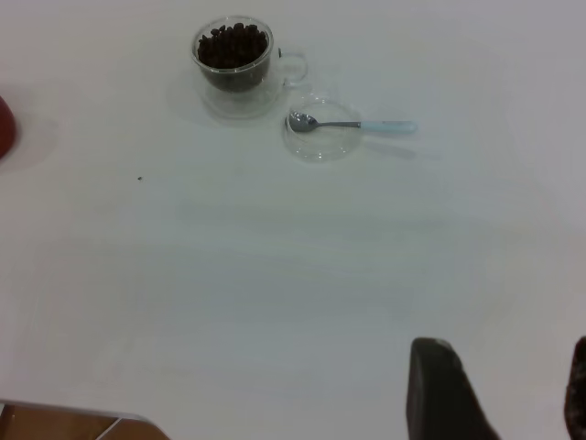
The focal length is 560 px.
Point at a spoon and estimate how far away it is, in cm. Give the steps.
Position in the image: (302, 123)
Opposite edges: (288, 121), (414, 131)
Span in pixels = sqrt((414 - 288)**2 + (131 - 121)**2) = 126 px
Physical span ~ 13.5 cm
Distance = focal length * physical span / span in pixels = 560 * 13.5 / 126 = 60.0 cm
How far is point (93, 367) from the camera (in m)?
0.485
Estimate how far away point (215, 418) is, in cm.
45.6
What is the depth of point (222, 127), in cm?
61.3
